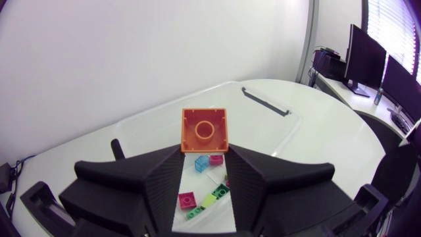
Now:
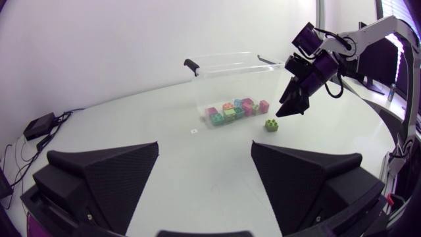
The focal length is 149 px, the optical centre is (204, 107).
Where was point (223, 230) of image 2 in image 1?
out of view
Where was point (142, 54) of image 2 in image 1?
[81, 82]
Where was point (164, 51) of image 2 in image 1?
[110, 74]
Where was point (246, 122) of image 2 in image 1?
hidden
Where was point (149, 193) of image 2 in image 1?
out of view
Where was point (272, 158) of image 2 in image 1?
on the gripper
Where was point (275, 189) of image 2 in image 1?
on the gripper
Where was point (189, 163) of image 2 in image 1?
out of view
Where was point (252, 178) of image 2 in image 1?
out of view
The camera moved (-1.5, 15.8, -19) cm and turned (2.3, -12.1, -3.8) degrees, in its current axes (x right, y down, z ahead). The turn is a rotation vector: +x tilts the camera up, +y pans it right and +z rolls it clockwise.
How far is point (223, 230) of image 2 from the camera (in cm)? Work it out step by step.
Match in image 1: out of view, so can't triangulate
Estimated depth: about 19.1 cm
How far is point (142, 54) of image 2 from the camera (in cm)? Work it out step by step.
Match in image 1: (81, 82)
Lens distortion: too large to triangulate
Estimated depth: about 60.9 cm
